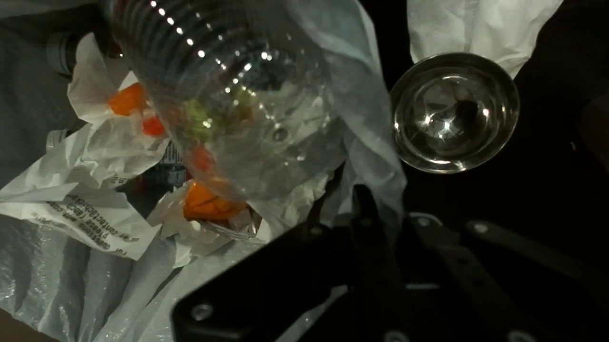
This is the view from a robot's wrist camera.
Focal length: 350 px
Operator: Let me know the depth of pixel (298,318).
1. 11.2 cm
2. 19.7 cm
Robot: 1
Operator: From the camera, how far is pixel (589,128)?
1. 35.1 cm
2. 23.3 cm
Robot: 1
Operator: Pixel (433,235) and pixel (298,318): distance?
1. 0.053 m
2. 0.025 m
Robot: 1
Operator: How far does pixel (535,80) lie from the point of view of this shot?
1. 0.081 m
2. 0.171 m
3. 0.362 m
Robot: 3
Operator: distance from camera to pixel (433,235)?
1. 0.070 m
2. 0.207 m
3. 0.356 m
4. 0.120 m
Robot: 4
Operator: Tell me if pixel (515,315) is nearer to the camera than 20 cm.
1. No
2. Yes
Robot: 2
